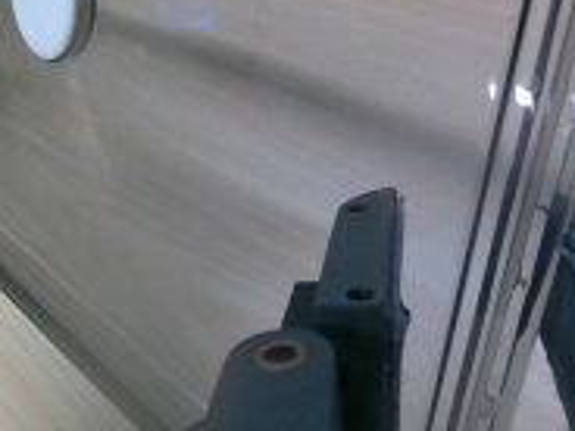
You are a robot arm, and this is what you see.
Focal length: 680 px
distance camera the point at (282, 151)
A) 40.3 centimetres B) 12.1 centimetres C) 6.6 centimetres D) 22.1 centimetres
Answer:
D
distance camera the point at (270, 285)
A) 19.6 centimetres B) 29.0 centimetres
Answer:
A
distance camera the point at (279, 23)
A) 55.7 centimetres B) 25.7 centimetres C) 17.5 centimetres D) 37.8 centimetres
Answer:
B
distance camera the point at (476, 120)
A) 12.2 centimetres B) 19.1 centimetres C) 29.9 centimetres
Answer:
B
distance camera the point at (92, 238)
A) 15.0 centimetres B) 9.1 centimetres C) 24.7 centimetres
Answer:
C
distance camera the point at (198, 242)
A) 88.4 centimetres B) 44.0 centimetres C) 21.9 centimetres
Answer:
C
